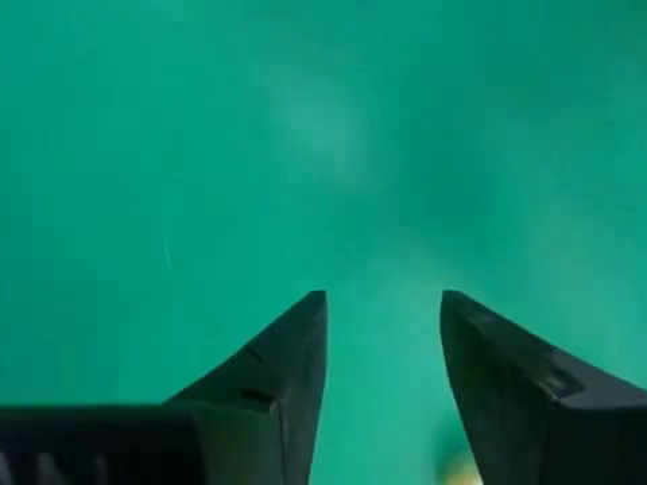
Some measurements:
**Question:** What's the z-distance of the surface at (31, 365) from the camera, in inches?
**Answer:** It's roughly 11.9 in from the lens.

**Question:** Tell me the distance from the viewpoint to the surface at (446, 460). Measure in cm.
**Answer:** Close to 25.3 cm.

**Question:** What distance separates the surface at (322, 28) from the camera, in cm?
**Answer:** About 22.6 cm.

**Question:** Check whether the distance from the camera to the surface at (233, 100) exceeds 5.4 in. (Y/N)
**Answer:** Y

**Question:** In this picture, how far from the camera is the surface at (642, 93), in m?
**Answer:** Estimated at 0.198 m.

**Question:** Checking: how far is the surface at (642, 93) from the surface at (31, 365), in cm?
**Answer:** Roughly 39.1 cm.

